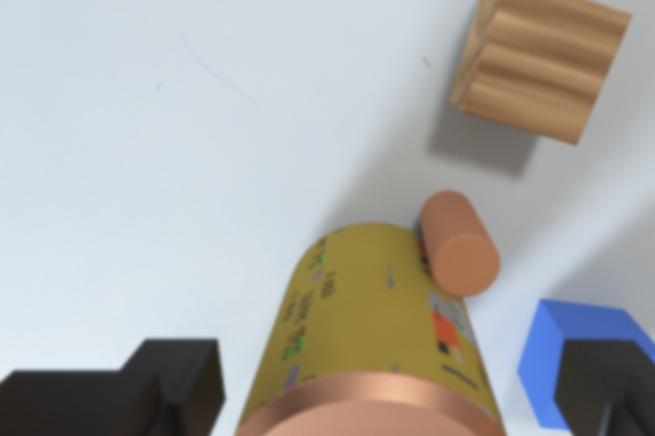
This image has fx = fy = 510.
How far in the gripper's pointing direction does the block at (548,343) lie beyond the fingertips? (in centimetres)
9.0 centimetres.
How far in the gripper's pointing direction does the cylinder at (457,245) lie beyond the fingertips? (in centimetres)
5.8 centimetres.
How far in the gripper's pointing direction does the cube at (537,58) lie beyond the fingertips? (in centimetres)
6.9 centimetres.
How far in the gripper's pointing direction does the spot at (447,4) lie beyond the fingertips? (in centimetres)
10.6 centimetres.
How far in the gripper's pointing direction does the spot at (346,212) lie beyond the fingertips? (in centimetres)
11.0 centimetres.
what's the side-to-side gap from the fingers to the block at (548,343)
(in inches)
Right 2.6 inches.
